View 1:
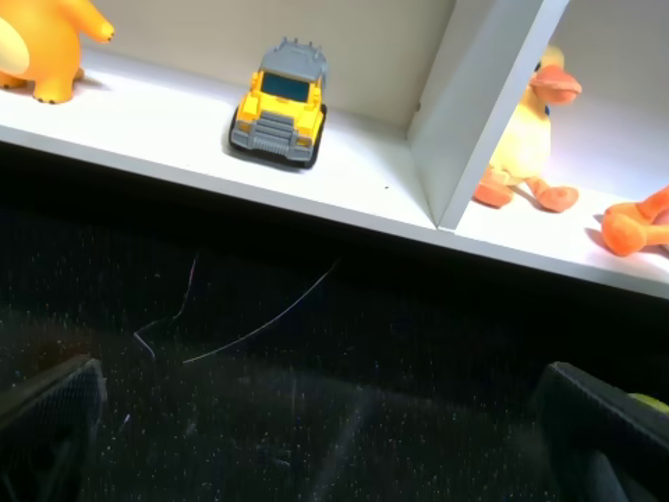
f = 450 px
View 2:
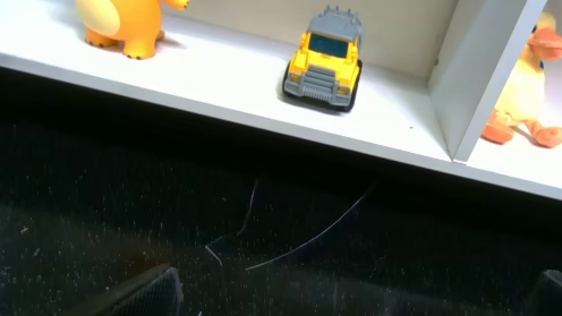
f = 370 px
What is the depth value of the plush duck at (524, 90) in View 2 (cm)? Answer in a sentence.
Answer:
Seen from the camera, the plush duck at (524, 90) in View 2 lies at a depth of 34.2 cm.
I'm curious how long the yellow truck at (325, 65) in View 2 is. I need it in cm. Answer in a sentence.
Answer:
The actual length of the yellow truck at (325, 65) in View 2 is close to 7.6 cm.
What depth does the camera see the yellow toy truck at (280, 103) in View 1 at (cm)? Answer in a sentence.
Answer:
From where the picture was taken, the yellow toy truck at (280, 103) in View 1 is about 29.6 cm away.
